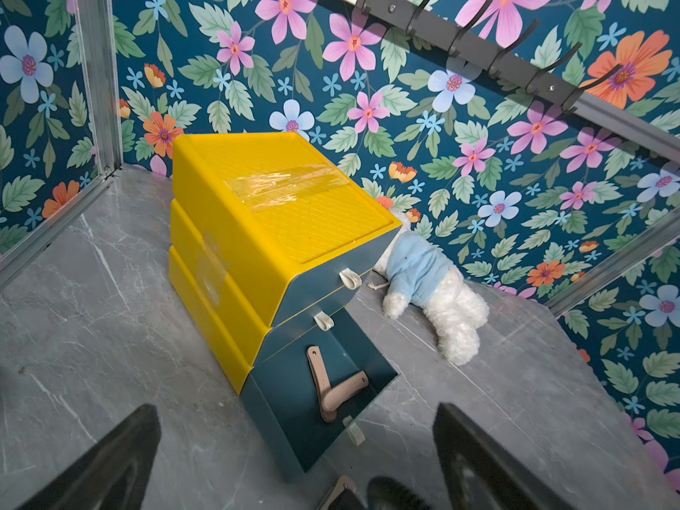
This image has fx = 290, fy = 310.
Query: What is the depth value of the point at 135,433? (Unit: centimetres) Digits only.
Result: 7.0
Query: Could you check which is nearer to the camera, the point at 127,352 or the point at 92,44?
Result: point at 127,352
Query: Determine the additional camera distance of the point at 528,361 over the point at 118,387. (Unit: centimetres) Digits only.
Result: 37.5
